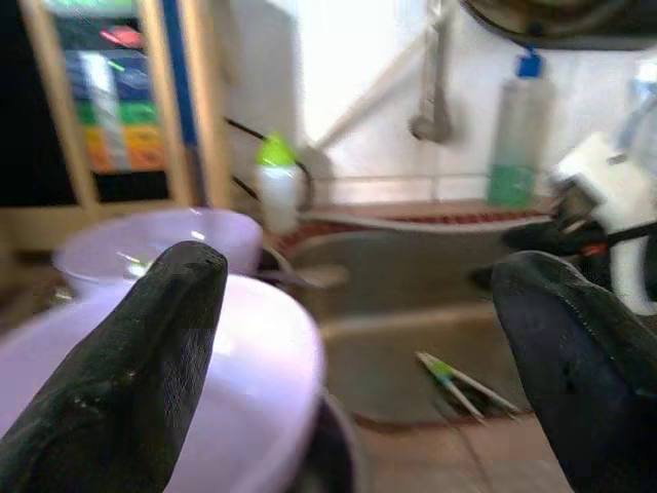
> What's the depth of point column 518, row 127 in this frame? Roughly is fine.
21 inches.
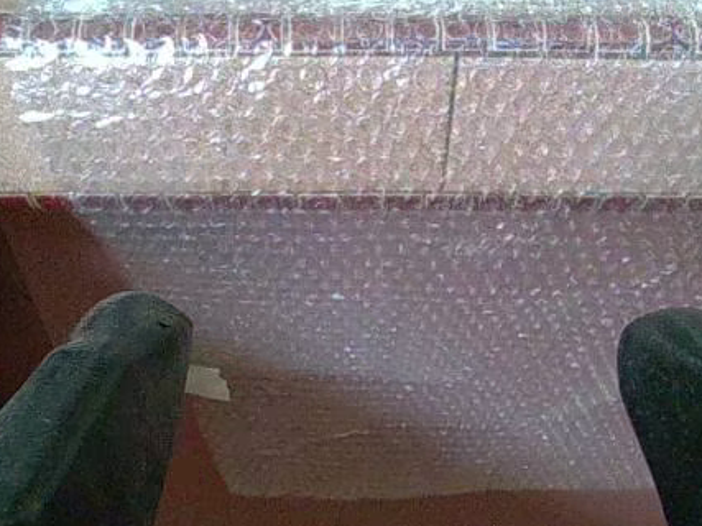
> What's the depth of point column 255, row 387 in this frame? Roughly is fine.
17 inches.
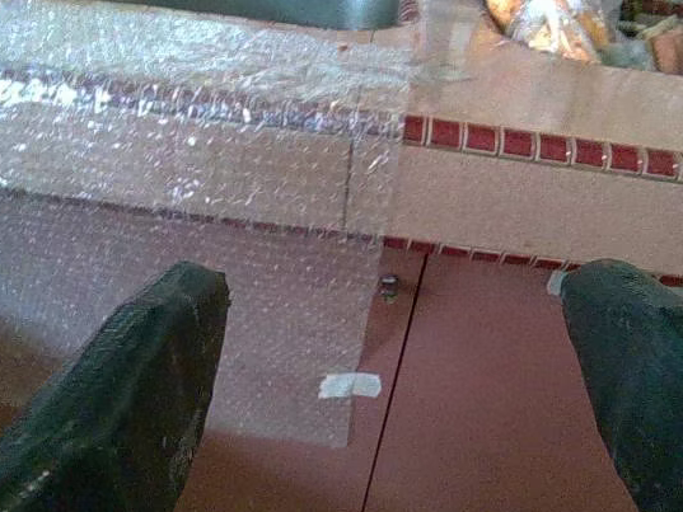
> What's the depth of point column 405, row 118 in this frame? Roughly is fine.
11 inches.
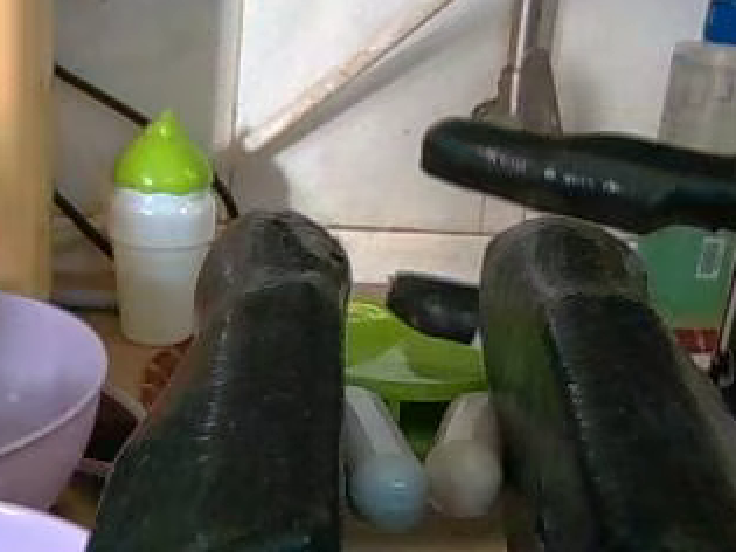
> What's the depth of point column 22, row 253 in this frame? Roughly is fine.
16 inches.
